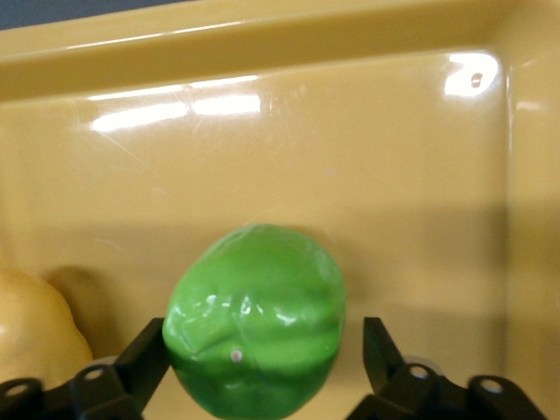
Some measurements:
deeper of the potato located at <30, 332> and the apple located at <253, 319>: the potato
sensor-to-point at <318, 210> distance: 175 mm
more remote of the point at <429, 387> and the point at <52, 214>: the point at <52, 214>
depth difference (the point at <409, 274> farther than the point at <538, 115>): 31 mm
